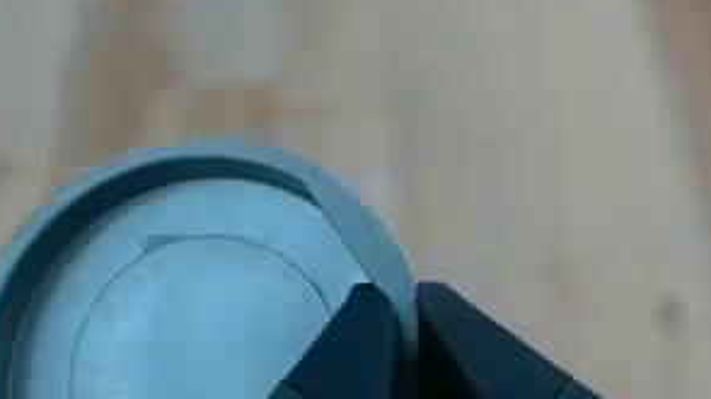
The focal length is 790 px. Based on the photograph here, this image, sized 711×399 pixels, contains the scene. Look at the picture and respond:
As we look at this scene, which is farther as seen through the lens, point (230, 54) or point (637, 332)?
point (230, 54)

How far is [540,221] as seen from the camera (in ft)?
0.819

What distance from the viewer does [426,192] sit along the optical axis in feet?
0.848

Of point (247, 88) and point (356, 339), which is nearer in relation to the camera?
point (356, 339)

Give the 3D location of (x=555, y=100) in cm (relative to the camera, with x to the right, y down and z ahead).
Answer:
(6.7, -3.4, 26.7)

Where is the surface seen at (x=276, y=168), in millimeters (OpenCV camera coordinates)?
(-11, -5, 113)

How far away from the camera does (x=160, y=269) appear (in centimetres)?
11.6

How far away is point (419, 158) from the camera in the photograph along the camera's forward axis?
264 mm

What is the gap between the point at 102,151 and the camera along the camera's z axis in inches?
10.98

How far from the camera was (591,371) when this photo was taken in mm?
229

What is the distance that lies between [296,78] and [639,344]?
0.145m

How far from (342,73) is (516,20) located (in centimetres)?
6.6

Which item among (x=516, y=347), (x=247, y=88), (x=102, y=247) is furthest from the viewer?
(x=247, y=88)

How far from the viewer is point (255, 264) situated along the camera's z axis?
0.115 meters

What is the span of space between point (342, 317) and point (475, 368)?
0.021m

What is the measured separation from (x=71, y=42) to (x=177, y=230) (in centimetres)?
21.4

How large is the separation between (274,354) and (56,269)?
3.7cm

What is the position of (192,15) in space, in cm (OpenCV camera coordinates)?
(-6.3, -7.1, 30.0)

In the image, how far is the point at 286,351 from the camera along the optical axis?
110 millimetres

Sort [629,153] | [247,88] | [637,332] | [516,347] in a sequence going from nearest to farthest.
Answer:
[516,347] → [637,332] → [629,153] → [247,88]

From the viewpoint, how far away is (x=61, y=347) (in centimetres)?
11.4

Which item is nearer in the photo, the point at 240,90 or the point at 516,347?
the point at 516,347

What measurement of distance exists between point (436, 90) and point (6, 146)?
0.522ft
